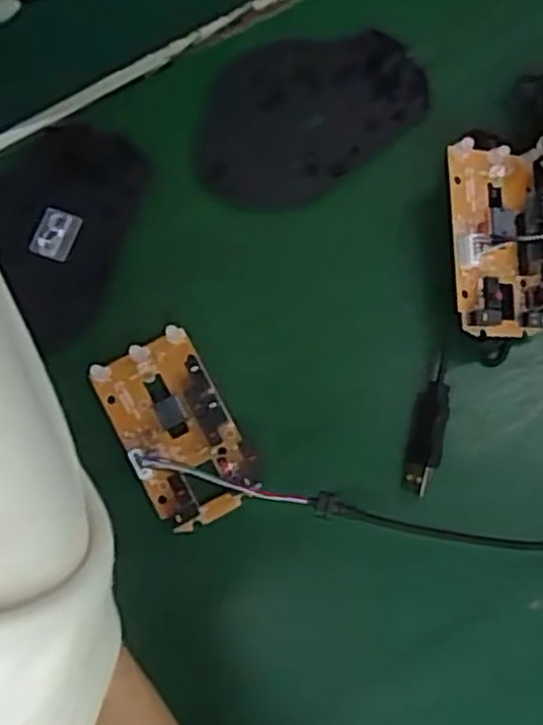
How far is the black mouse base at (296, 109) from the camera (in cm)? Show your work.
Edges: (202, 187), (400, 41)
Actual size ≈ 11.3 cm
Size in pixels = √((400 - 202)² + (187 - 41)²) = 246 px
Focal length ≈ 760 px
Depth = focal length × actual size / size in pixels = 760 × 11.3 / 246 = 34.9 cm
